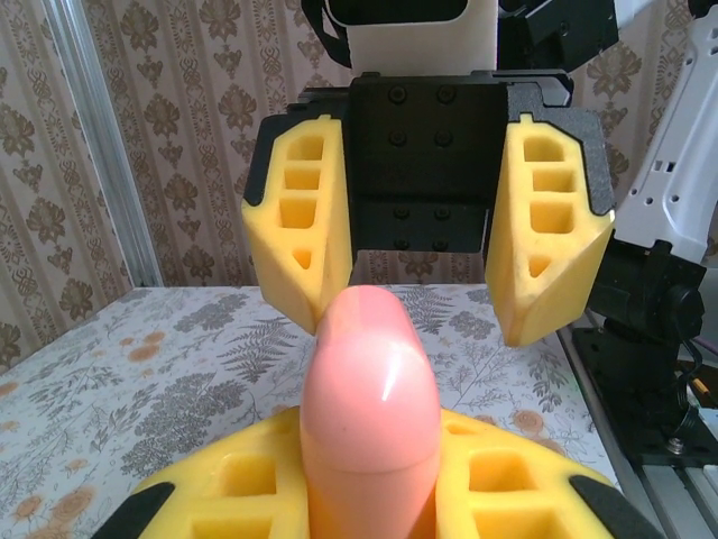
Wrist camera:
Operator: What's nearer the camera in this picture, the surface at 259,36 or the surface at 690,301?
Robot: the surface at 690,301
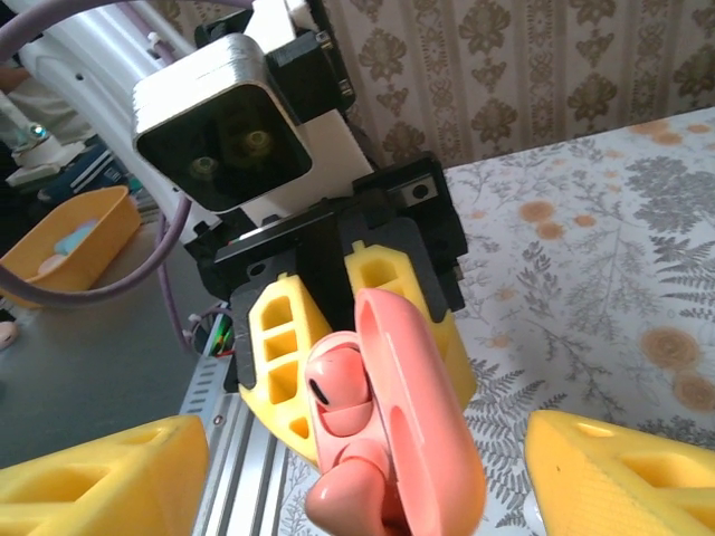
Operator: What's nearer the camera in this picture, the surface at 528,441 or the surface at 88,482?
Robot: the surface at 88,482
